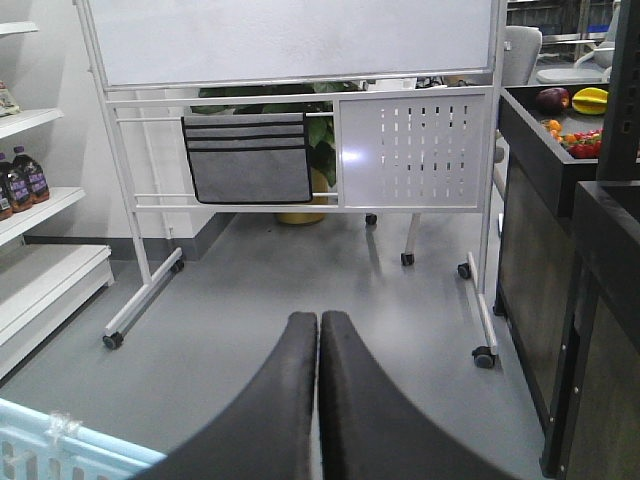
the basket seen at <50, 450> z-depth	33.9 cm
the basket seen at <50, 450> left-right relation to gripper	left
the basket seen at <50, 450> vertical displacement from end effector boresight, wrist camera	down: 19.4 cm
